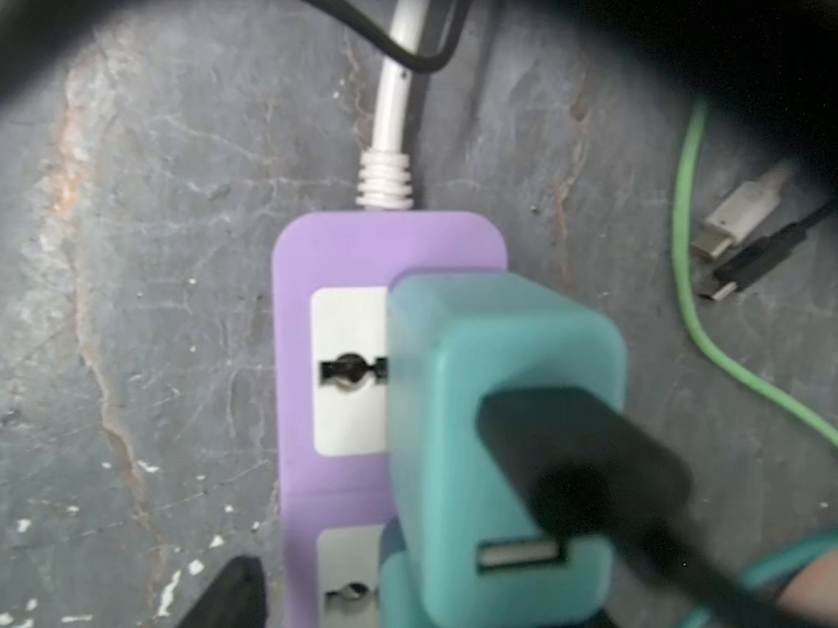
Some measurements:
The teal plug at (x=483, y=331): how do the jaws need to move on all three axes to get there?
right 0.012 meters / up 0.056 meters / back 0.009 meters
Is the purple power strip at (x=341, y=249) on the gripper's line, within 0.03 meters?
nope
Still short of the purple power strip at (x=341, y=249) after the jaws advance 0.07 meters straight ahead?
nope
